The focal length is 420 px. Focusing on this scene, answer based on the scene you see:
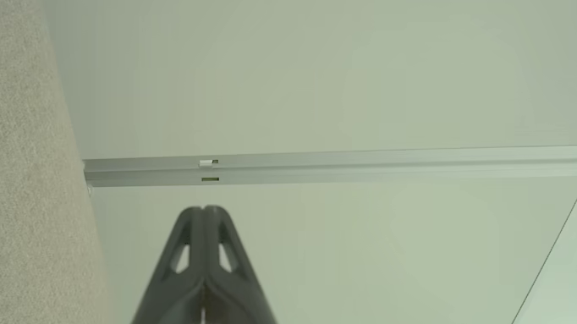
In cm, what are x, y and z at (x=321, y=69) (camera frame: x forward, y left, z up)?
(61.9, -4.5, 12.9)

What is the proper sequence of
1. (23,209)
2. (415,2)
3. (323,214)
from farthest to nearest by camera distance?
1. (323,214)
2. (415,2)
3. (23,209)

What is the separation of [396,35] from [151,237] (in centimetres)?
53.1

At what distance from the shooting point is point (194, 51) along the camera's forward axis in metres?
0.593

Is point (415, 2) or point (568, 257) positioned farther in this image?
point (568, 257)

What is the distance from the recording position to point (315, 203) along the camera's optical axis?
0.752m

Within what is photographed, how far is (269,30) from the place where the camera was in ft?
1.928

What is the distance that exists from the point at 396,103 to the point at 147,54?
36.9 centimetres

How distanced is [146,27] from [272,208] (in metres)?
0.365

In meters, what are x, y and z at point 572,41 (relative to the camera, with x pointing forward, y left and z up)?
(0.630, -0.363, 0.154)

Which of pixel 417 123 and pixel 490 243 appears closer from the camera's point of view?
pixel 417 123

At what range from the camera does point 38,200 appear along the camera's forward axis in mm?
268

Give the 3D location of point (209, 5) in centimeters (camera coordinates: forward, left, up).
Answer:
(56.5, 10.6, 21.2)

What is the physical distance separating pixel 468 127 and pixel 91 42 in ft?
1.889

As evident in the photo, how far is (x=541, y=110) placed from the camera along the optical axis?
0.677 metres

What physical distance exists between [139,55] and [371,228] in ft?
1.615

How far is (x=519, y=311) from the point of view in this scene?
0.941m

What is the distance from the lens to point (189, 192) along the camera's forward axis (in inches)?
27.83

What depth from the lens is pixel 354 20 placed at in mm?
590

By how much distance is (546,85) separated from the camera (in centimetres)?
65.9

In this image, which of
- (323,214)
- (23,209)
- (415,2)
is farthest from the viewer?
(323,214)

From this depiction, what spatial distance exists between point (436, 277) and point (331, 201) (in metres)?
0.272

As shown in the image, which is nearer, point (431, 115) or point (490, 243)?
point (431, 115)
